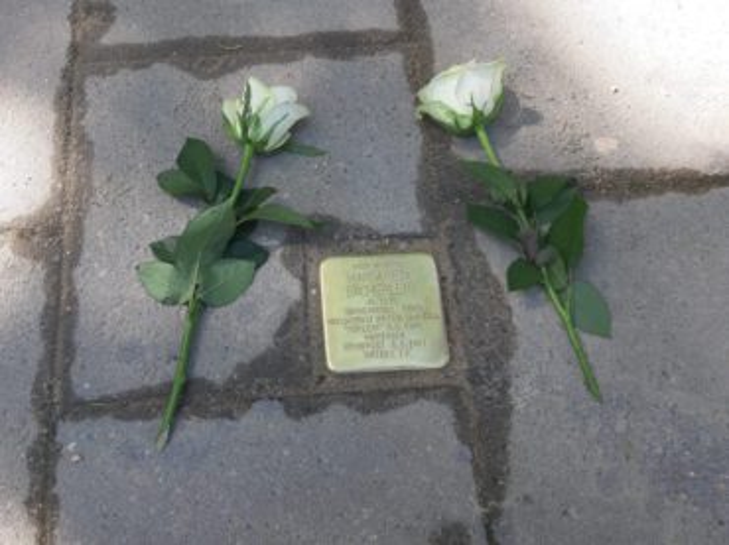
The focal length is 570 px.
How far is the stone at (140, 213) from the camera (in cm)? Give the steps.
Edges: (83, 224), (421, 224)
Actual span ≈ 30.4 cm
Span in pixels = 421 − 83 = 338 px
Depth = focal length × actual span / span in pixels = 570 × 30.4 / 338 = 51.3 cm
